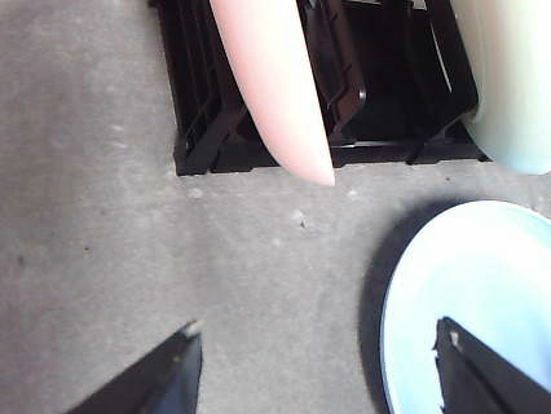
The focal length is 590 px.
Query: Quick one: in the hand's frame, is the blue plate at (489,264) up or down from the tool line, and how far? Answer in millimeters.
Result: Down by 110 millimeters.
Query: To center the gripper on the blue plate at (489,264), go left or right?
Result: Right.
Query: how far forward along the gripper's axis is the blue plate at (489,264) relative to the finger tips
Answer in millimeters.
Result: About 251 millimeters.
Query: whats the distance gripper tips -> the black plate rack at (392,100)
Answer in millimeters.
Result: About 287 millimeters.
